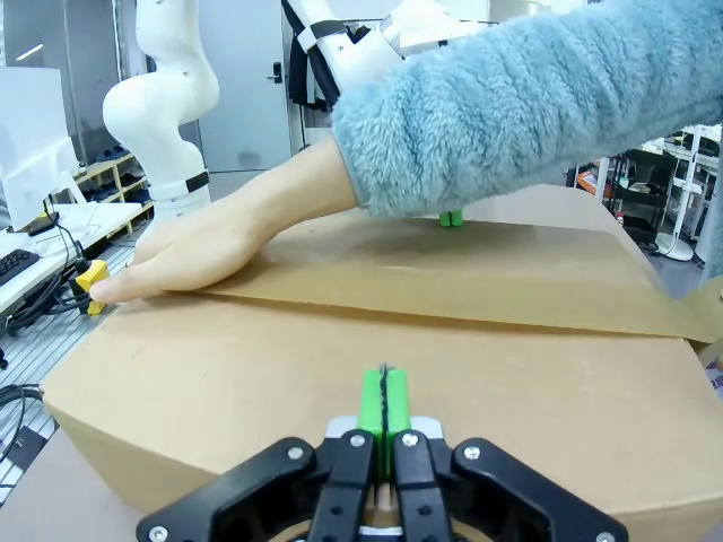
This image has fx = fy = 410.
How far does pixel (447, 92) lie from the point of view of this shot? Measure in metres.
Approx. 0.208 m.
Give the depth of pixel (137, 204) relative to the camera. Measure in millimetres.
Approx. 984 mm.
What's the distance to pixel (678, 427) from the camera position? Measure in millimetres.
Approx. 124 mm.
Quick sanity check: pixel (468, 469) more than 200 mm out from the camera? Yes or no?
No.
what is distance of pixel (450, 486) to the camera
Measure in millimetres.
Approx. 95 mm.
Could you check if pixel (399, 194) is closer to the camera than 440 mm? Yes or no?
Yes.
